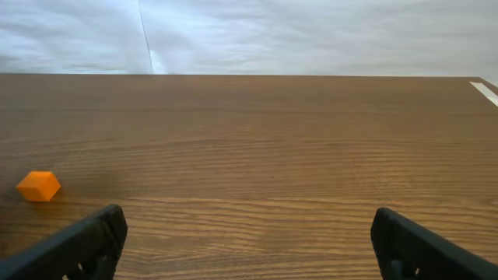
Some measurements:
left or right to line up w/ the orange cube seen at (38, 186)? Left, that's it.
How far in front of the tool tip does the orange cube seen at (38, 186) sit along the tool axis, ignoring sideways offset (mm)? Roughly 159 mm.
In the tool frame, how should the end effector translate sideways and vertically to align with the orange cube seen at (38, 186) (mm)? It's 249 mm to the left and 112 mm down in the gripper's frame.
